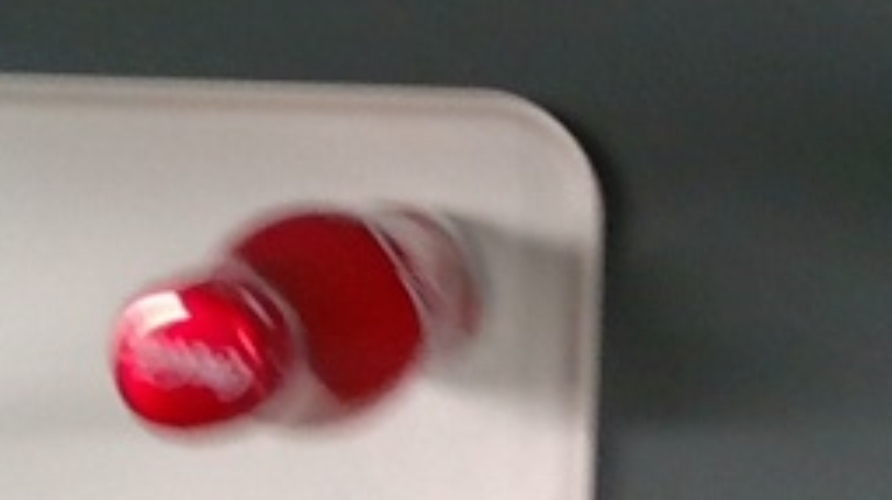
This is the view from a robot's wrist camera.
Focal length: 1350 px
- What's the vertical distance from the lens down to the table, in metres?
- 0.408 m.
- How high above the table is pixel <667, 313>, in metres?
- 0.000 m.
